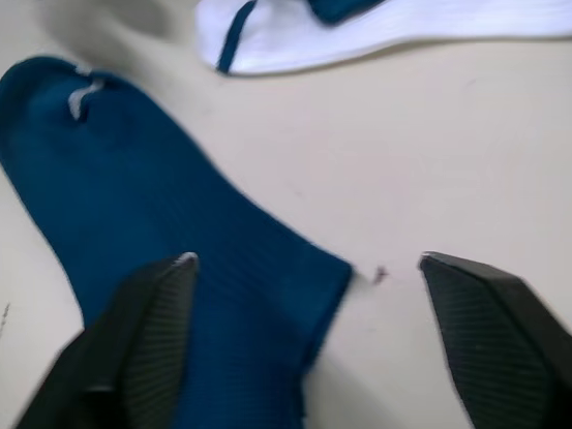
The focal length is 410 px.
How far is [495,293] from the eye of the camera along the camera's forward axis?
0.073 metres

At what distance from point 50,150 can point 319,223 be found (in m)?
0.136

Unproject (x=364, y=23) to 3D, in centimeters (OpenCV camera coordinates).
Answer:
(3.6, -8.9, 18.9)

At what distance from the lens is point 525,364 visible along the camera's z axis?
0.064 metres

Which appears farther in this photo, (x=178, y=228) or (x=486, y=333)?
(x=178, y=228)

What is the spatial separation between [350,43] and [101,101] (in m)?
0.121

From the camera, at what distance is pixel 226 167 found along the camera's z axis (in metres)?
0.173

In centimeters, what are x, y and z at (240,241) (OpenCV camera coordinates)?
(-1.7, 1.0, 15.3)

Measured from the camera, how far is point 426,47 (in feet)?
0.601

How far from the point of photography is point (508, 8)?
0.590 ft

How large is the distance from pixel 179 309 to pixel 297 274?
61 millimetres

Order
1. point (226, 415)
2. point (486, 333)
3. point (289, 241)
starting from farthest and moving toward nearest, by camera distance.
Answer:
point (289, 241), point (226, 415), point (486, 333)

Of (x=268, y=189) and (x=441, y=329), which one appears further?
(x=268, y=189)

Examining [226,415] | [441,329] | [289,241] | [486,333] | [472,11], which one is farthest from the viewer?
[472,11]

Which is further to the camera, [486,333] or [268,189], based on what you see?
[268,189]

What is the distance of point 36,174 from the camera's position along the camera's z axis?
0.187 m

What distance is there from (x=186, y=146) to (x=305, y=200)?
0.063 metres

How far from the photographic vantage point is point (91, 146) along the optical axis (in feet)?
0.620

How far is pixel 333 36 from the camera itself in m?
0.191

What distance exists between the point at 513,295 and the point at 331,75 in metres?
0.139

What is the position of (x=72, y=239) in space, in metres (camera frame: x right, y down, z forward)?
(-0.091, 0.011, 0.169)

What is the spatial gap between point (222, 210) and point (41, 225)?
0.084 m

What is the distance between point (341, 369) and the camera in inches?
4.91
